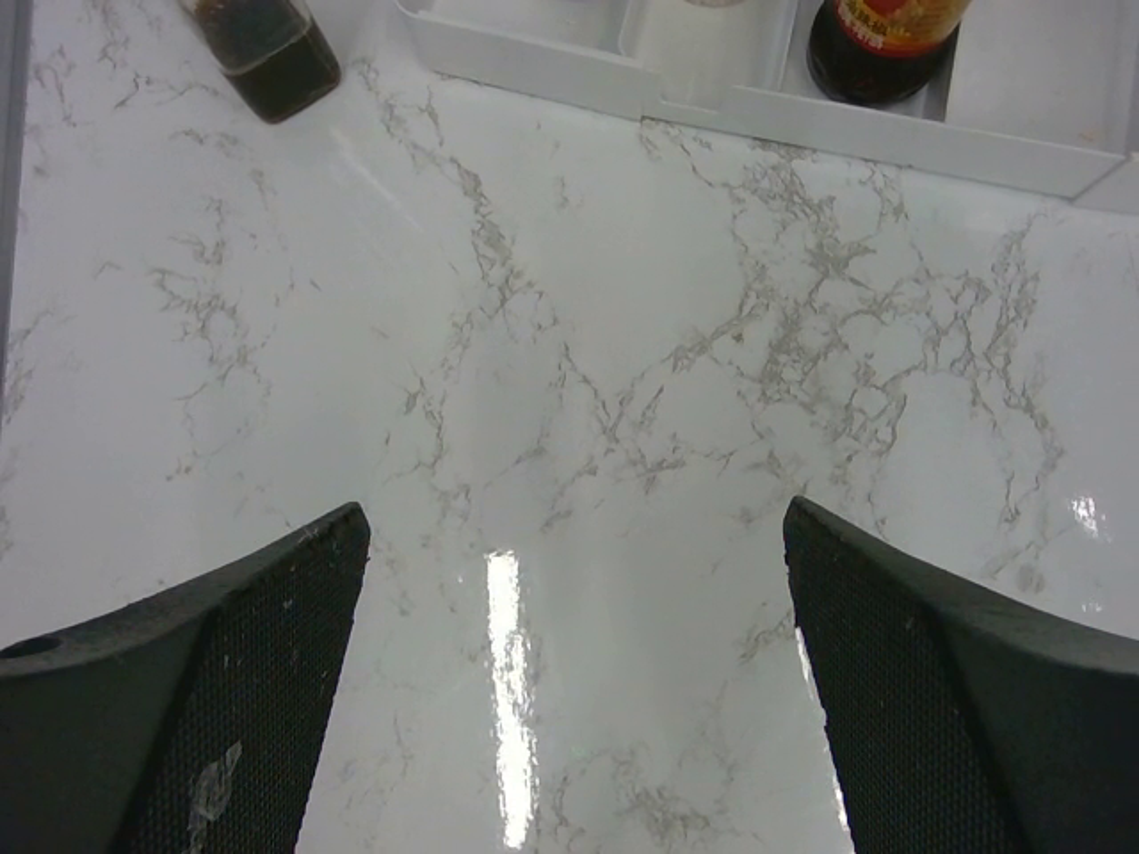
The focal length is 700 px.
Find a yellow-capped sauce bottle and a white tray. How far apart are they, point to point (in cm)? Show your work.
Yellow-capped sauce bottle: pixel (876, 52), depth ≈ 32.0 cm
White tray: pixel (1029, 111), depth ≈ 35.7 cm
Gap in the image plane ≈ 9.6 cm
Depth gap = 35.7 − 32.0 = 3.7 cm
Distance = √(gap in the image plane² + depth gap²) = √(9.6² + 3.7²) = 10.3 cm
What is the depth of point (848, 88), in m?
0.345
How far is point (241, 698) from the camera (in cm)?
9.7
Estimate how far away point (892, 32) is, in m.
0.308
